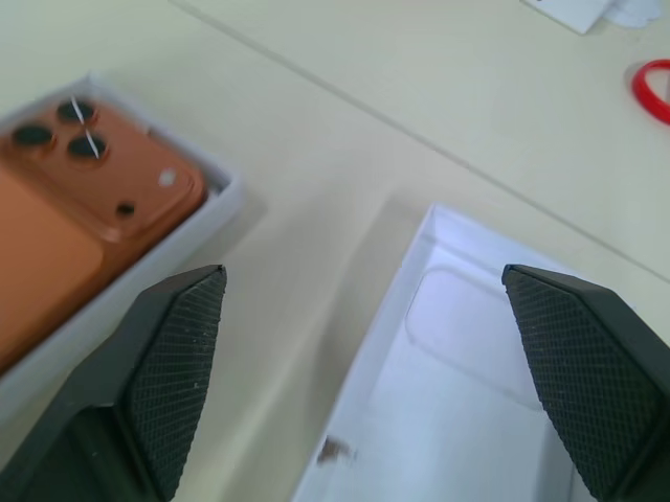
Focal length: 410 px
Operator: what is distance of the spot at (386, 359) to the camera
Give it in inches. Tell me briefly.
Robot: It's about 6.6 inches away.
Operator: The spot at (338, 305) is less than 4 inches from camera, true? True or false?
Robot: False.
Operator: How far from the spot at (253, 439) is the spot at (386, 359)? Give it in inches. Tell me briefly.
Robot: 2.3 inches
Operator: Depth of the spot at (575, 221) from the viewer? Give it in inches. Tell me briefly.
Robot: I'd estimate 9.1 inches.
Operator: From this vantage point, how far off is the spot at (419, 122)? Give it in inches. Tell me briefly.
Robot: Depth: 9.9 inches.
Operator: What's the as-the-crow-flies distance from the spot at (338, 305) to the spot at (190, 397)? Give it in inches. Tell me briefly.
Robot: roughly 4.2 inches
